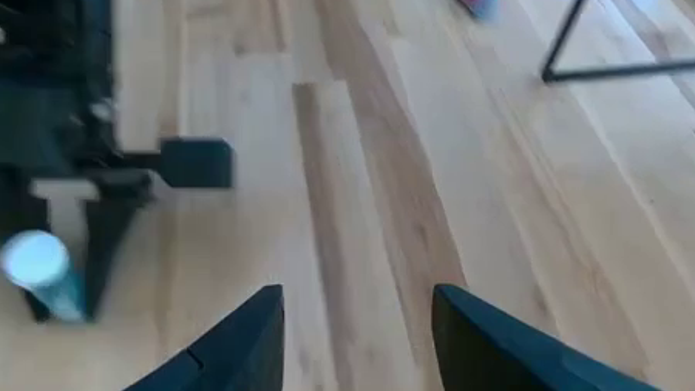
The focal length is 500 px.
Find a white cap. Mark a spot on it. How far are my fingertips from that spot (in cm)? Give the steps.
Where the fingertips would meet: at (367, 304), depth ≈ 10.9 cm
White cap: at (33, 255), depth ≈ 23.0 cm
Forward = object depth − fingertip depth = 23.0 − 10.9 = 12.1 cm
Right of the fingertips ≈ -14.3 cm
Down from the fingertips ≈ -0.1 cm
Distance = √(forward² + right² + down²) = √(12.1² + (-14.3)² + (-0.1)²) = 18.7 cm
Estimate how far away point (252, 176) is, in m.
0.345
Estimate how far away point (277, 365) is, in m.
0.092
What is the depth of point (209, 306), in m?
0.291
